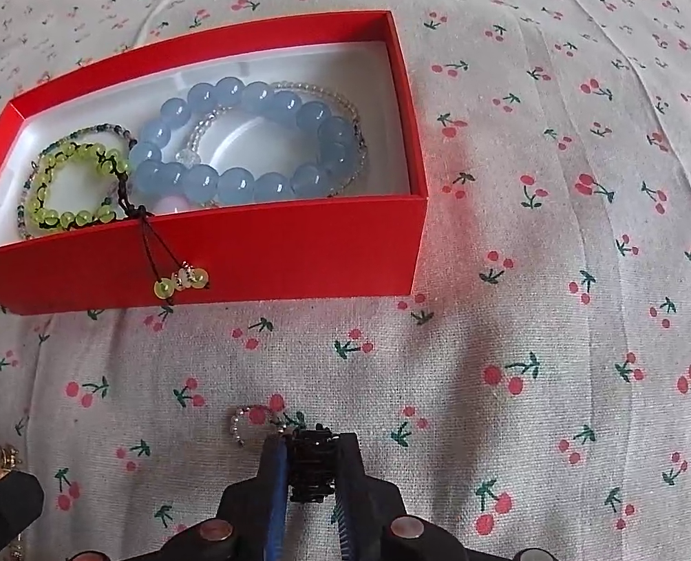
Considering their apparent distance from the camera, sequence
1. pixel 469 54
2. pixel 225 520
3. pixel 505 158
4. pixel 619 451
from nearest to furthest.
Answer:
pixel 225 520 < pixel 619 451 < pixel 505 158 < pixel 469 54

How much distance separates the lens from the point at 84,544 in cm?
11.1

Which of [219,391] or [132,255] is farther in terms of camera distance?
[219,391]

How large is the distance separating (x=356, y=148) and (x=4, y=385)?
178 mm

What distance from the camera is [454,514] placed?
0.110 meters

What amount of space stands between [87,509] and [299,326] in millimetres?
106

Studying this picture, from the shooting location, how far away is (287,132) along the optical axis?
0.457 ft

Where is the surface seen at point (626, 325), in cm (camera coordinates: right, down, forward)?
(10.1, 1.2, 12.7)

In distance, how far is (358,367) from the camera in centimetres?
13.5

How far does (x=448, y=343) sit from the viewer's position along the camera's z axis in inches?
5.29

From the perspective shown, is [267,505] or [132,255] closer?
[267,505]

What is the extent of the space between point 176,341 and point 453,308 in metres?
0.099

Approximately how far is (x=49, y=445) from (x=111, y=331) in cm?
5.5

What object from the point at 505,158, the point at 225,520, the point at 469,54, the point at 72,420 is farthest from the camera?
the point at 469,54

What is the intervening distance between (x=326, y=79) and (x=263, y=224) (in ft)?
0.241

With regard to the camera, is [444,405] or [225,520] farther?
[444,405]

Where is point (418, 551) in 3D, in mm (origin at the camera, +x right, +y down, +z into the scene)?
(14, 49, 64)

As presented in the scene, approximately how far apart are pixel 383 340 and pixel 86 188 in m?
0.122

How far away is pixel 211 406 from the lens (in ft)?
0.440

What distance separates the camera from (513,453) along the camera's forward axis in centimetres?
11.5

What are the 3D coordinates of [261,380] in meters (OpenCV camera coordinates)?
(-0.028, 0.033, 0.136)

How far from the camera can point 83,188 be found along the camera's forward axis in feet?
0.443

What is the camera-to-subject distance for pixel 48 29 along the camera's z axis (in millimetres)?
267
